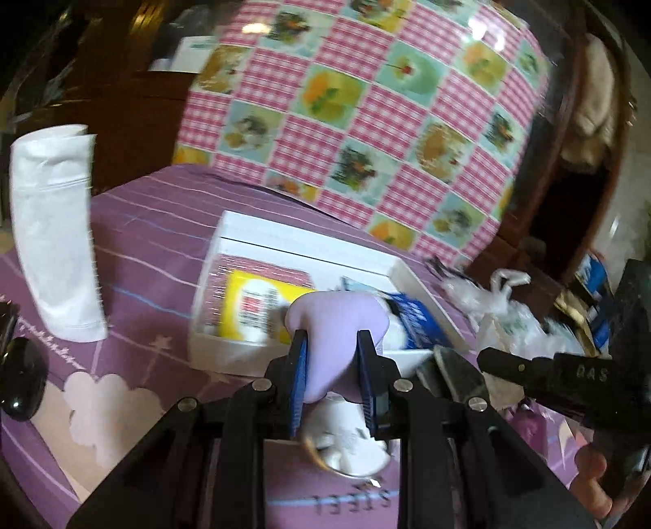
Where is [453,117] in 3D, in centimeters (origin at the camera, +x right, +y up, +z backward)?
(24.8, 31.5, -38.8)

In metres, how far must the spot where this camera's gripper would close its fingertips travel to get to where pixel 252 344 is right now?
0.049

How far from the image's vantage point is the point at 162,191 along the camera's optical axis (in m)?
0.344

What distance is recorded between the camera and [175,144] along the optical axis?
1.428ft

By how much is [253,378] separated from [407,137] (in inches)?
18.83

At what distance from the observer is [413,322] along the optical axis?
0.272 metres

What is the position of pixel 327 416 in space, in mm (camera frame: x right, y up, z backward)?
(-2, -91, -139)

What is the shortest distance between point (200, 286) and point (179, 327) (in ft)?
0.137

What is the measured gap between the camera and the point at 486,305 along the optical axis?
1.188 feet

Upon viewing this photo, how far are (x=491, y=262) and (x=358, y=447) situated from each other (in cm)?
64.3

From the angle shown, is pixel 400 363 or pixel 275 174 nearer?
pixel 400 363

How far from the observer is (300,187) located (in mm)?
498

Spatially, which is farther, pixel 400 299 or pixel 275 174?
pixel 275 174

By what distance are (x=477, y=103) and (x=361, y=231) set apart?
394 millimetres

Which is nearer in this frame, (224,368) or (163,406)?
(163,406)

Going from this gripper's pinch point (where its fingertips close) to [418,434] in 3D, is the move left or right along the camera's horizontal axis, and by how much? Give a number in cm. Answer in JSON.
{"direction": "right", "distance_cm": 2.4}

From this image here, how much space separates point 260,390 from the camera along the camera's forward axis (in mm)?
75

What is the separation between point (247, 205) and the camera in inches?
16.72

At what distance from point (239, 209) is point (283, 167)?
14.6 centimetres

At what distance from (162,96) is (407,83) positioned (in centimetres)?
54.8

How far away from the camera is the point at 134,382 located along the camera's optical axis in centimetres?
11.1

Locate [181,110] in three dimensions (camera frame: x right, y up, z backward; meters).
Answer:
(-0.336, 0.365, -0.396)

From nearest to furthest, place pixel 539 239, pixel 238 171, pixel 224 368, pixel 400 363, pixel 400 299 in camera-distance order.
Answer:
pixel 224 368 → pixel 400 363 → pixel 400 299 → pixel 238 171 → pixel 539 239

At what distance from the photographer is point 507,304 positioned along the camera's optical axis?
34.1 cm

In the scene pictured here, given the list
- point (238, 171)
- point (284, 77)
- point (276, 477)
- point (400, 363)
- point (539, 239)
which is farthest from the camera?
point (539, 239)

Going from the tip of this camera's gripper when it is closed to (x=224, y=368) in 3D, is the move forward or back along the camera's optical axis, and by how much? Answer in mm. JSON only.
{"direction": "forward", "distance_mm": 19}

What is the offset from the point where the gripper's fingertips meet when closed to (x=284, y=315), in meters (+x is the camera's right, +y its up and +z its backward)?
(-0.034, 0.004, -0.047)
